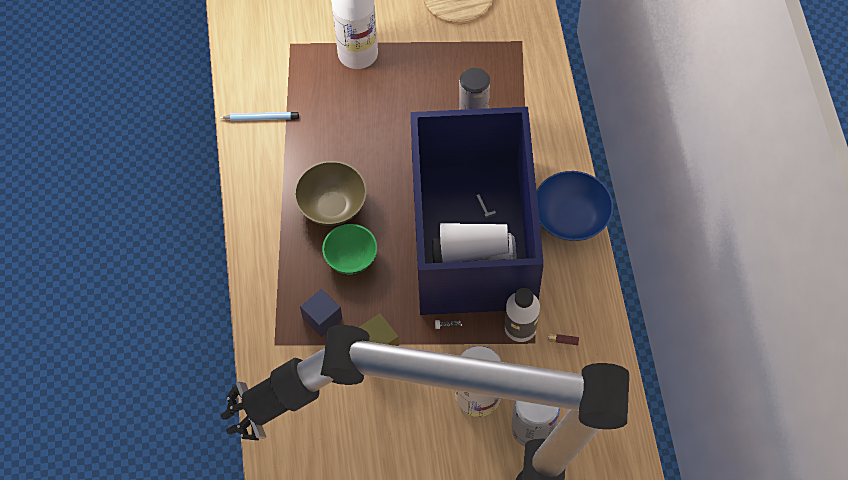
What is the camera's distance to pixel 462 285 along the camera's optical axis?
7.414 feet

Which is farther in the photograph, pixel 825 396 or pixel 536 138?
pixel 536 138

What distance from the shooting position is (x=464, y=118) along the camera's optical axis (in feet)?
7.71

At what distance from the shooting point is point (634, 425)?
2256 mm

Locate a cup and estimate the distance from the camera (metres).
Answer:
(473,241), 2.252 metres

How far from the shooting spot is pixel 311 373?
2003 mm

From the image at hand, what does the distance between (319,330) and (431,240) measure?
261 millimetres

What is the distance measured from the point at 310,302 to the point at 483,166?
1.367 feet

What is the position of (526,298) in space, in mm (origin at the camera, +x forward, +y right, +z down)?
(2231, 165, 94)

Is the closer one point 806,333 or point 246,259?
point 806,333

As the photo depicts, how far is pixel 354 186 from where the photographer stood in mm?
2451

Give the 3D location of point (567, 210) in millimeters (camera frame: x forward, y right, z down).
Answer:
(2441, 253, -52)

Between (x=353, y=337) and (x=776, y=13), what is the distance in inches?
30.36

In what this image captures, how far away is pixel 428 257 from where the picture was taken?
2.40m

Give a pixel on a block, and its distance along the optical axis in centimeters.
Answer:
(321,312), 230.5 centimeters

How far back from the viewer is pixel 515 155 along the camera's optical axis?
2.46m

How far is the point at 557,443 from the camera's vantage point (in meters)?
1.94

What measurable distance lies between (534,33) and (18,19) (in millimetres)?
1647
